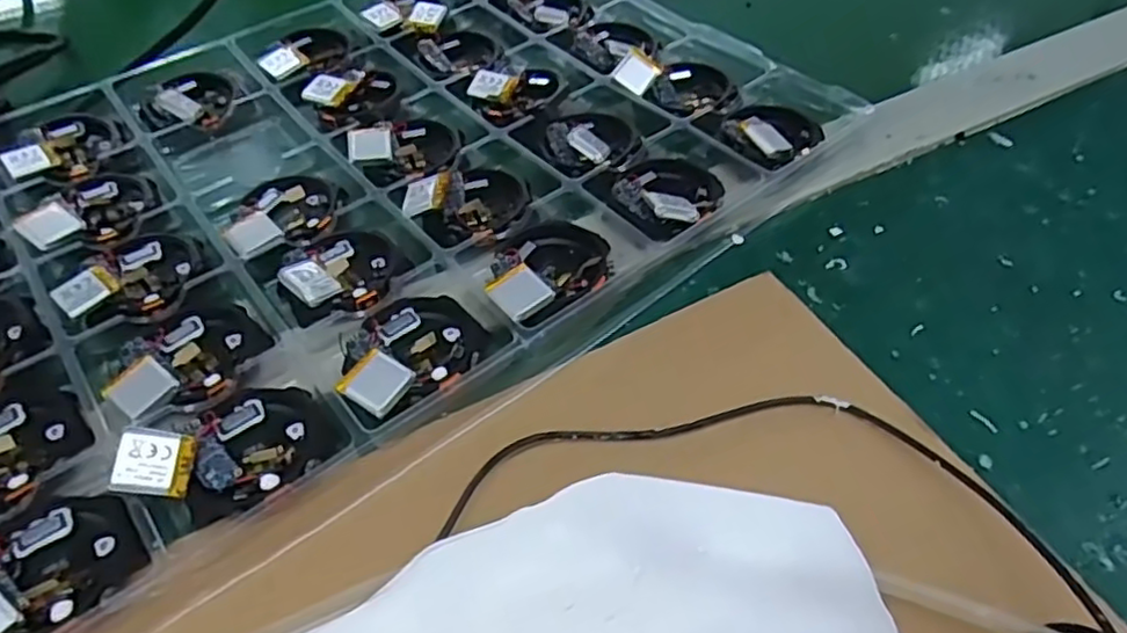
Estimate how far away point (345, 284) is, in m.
0.31
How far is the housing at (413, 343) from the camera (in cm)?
29.5
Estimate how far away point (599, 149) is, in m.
0.36
